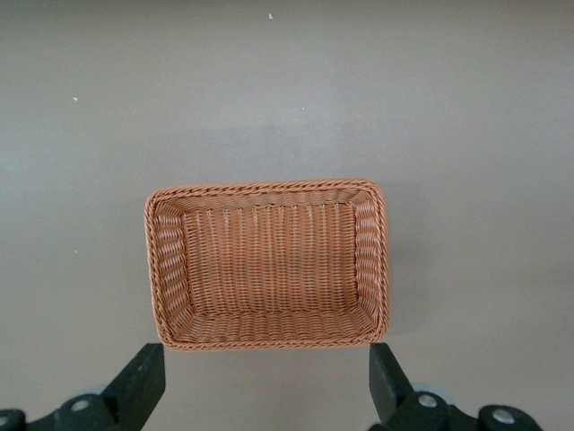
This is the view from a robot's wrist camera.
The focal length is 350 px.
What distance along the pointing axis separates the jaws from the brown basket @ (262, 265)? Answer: 15.3 in
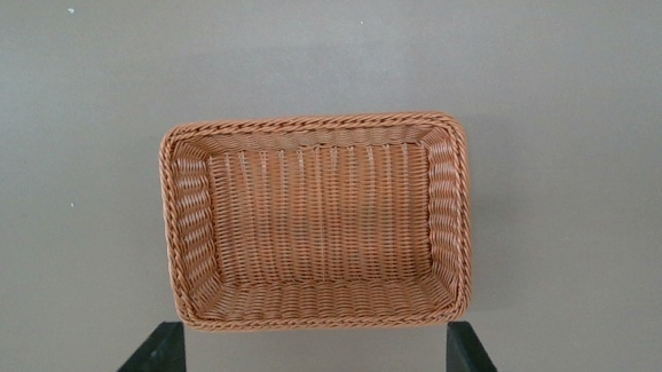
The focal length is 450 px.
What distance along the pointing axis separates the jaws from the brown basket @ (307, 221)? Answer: 15.3 in
